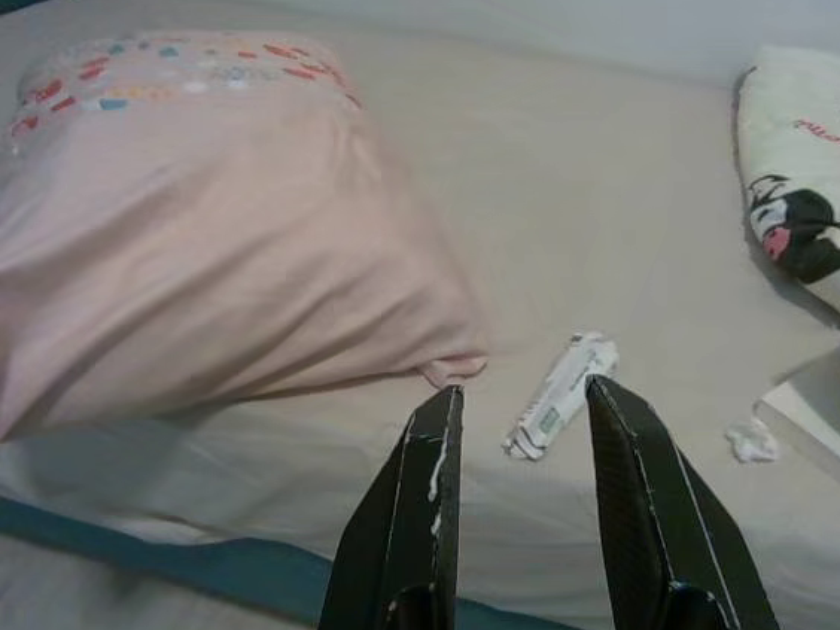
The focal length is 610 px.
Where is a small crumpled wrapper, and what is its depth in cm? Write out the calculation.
Position in the image: (559, 393)
Endpoints: (543, 386), (579, 410)
Size in the image = √((579 − 543)² + (410 − 386)²) = 43 px
Actual size ≈ 3.3 cm
Depth = focal length × actual size ÷ size in the image = 610 × 3.3 ÷ 43 = 46.8 cm
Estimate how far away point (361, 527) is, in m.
0.078
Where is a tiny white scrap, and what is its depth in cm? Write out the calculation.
Position in the image: (751, 440)
Endpoints: (732, 449), (773, 436)
Size in the image = √((773 − 732)² + (449 − 436)²) = 43 px
Actual size ≈ 3.3 cm
Depth = focal length × actual size ÷ size in the image = 610 × 3.3 ÷ 43 = 46.8 cm
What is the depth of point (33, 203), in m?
0.416
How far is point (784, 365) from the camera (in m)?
0.526
